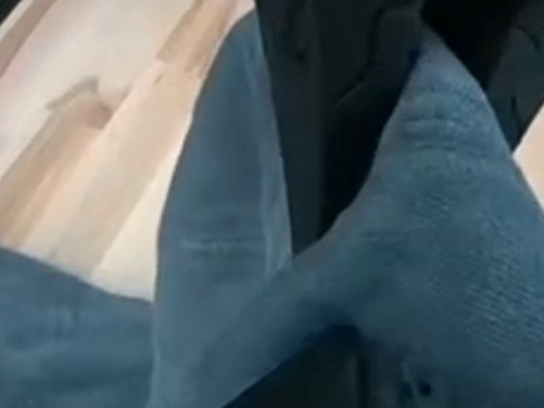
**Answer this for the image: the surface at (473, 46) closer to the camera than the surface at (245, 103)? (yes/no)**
Yes

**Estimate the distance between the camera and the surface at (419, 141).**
~10.1 cm

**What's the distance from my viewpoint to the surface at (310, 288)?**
~10.0 cm

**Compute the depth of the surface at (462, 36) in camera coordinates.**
~11.8 cm

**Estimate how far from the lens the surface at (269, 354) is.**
~10.2 cm

